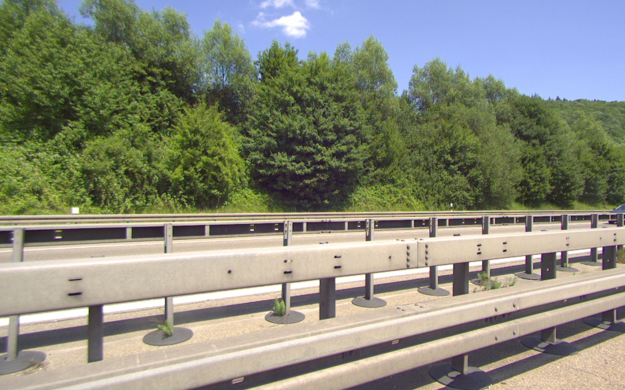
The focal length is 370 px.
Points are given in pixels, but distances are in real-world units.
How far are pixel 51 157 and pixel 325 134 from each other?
16.3m

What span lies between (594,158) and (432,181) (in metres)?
33.9

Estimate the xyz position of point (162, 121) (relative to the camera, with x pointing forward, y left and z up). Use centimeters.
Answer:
(2539, 1020, 485)

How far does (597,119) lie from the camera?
183 ft

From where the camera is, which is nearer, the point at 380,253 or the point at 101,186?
the point at 380,253

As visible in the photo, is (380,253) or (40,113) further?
(40,113)

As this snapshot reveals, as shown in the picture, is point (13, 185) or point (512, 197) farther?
point (512, 197)

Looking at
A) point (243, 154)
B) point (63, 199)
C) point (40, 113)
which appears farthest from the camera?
point (243, 154)

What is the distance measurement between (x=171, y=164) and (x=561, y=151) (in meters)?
46.0

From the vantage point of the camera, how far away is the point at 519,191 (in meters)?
40.6

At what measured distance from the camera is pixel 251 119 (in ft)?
101

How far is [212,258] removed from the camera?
29.7 ft

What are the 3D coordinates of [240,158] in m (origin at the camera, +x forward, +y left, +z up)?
(26.88, 5.22, 2.51)

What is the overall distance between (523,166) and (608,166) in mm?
20880

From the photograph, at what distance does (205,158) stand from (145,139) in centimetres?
367

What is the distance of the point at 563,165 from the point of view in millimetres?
44396

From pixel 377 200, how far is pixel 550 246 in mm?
27068

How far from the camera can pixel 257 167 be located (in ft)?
89.9

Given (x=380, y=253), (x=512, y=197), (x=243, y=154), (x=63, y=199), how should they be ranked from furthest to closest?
(x=512, y=197), (x=243, y=154), (x=63, y=199), (x=380, y=253)

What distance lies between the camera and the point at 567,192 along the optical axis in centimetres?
4358

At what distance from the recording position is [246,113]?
97.2 ft

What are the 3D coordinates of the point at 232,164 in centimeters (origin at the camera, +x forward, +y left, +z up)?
(2477, 531, 196)

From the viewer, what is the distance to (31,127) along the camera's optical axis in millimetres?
20999
